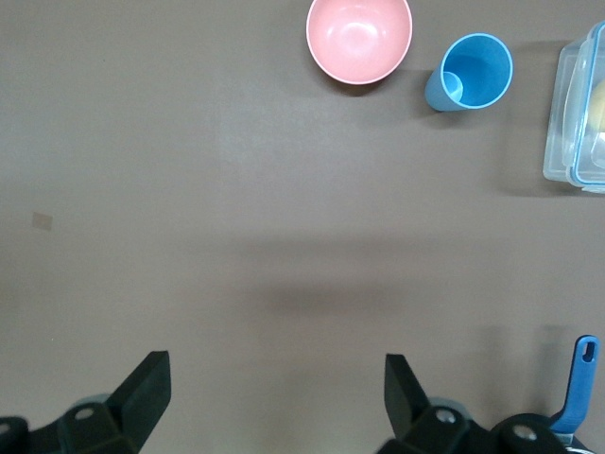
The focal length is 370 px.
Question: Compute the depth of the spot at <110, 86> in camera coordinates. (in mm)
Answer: Roughly 528 millimeters.

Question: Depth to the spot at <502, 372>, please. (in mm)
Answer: Close to 586 millimeters.

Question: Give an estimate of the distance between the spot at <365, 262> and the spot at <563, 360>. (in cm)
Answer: Approximately 36.1 centimeters.

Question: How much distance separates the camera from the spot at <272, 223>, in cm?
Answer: About 55.4 centimeters.

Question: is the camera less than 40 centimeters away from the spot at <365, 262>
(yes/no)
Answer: no

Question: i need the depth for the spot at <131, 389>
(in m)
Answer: Roughly 0.120 meters from the viewpoint.

